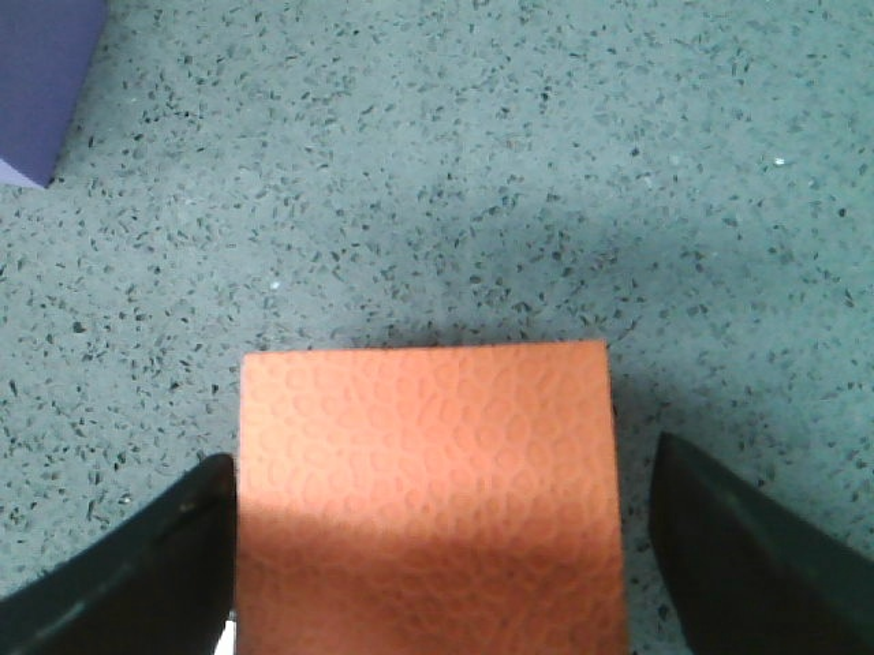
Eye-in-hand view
Compared with the fingertips, the purple cube sits off to the side by ten centimetres left.
In the gripper frame, the vertical correction needed to align with the purple cube is eight centimetres up.
The axial distance from the jaws to the purple cube is nine centimetres.
